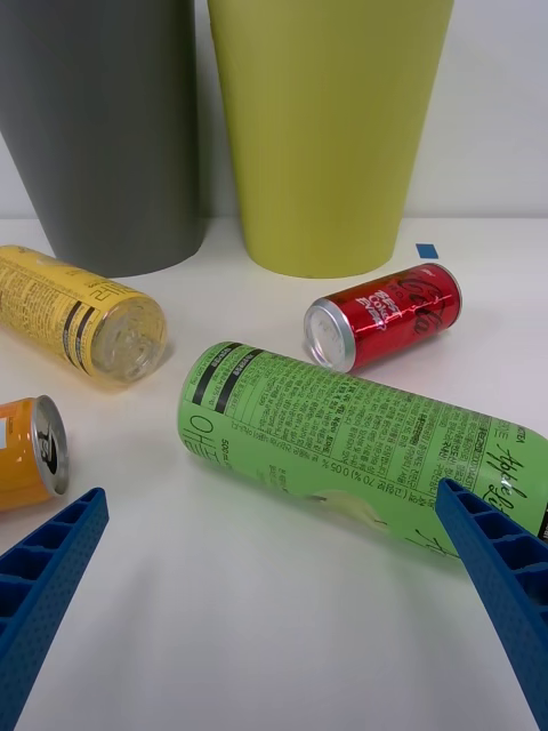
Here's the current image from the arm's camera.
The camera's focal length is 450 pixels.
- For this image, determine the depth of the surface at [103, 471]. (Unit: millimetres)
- 246 mm
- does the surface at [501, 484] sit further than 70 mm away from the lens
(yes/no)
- yes
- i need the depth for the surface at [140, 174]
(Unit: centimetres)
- 38.3 cm
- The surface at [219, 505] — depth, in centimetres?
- 22.6 cm
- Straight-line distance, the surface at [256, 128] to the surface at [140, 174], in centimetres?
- 10.7 cm
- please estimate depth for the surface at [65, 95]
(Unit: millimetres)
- 329 mm
